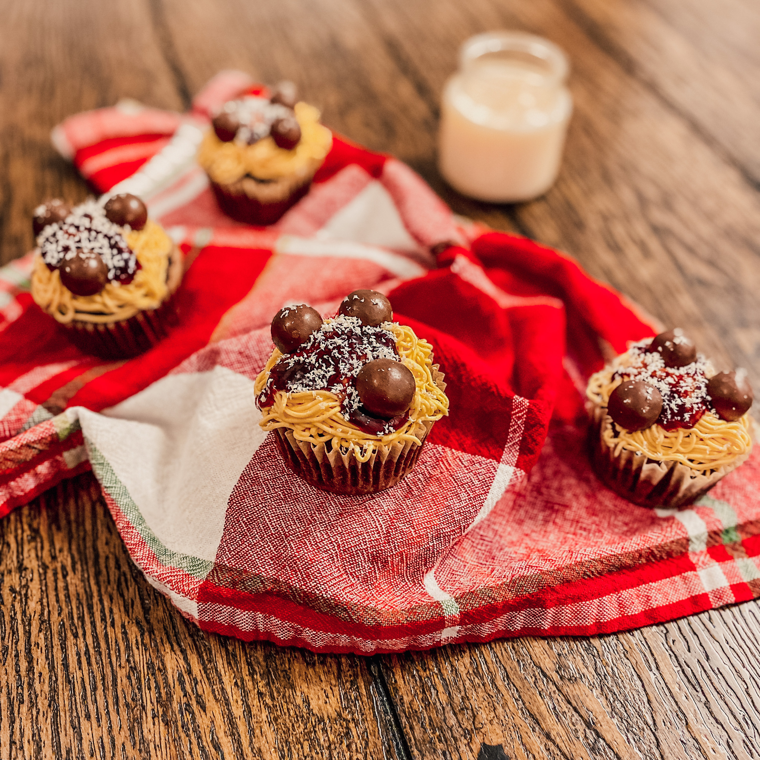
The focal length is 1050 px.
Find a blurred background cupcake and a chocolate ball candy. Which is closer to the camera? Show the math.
Blurred background cupcake: at (105, 274), depth ≈ 42.4 cm
Chocolate ball candy: at (385, 388), depth ≈ 35.9 cm
Compare the depths: 35.9 < 42.4
Answer: chocolate ball candy
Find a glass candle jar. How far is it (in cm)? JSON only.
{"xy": [504, 117], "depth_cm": 55.4}
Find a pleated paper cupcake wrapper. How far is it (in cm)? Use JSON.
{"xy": [347, 464], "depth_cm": 37.9}
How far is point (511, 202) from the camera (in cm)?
58.0
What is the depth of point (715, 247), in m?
0.55
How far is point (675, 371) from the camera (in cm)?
40.2
